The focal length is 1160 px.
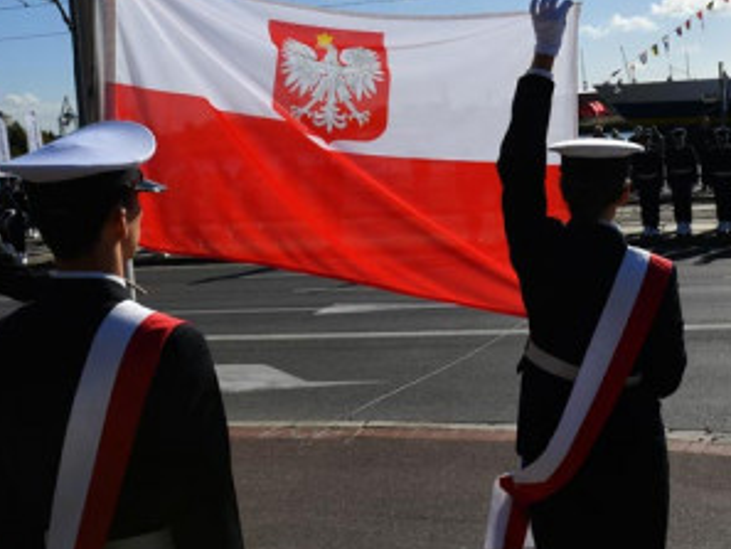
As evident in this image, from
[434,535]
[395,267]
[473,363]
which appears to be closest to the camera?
[395,267]

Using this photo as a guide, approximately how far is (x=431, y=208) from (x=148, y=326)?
89.1 inches

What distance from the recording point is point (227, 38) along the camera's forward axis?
4.39 meters

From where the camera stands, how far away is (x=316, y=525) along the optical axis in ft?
19.8

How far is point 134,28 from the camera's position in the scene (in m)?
4.27

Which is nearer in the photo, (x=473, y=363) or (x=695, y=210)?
(x=473, y=363)

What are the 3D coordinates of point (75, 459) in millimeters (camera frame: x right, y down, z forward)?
(-531, 337, 2200)

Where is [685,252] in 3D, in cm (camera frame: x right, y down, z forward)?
(511, -35, 1820)

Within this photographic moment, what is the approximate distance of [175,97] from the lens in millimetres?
4327

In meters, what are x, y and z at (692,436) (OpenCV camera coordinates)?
(2.04, 1.01, 7.16)

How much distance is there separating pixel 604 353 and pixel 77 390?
4.72 ft

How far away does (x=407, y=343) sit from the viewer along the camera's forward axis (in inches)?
452

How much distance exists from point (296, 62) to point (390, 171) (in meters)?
0.54

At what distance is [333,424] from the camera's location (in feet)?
26.8

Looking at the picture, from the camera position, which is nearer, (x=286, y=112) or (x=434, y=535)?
(x=286, y=112)

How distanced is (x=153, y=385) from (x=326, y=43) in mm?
2440

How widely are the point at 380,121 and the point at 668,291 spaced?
5.34 feet

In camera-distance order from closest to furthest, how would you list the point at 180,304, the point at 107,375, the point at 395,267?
the point at 107,375
the point at 395,267
the point at 180,304

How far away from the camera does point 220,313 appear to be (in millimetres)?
14858

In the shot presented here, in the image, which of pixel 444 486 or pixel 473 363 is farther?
pixel 473 363

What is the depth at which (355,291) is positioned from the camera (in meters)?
16.2

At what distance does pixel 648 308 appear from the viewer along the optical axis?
3.05 metres

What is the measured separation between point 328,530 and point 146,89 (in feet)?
8.67
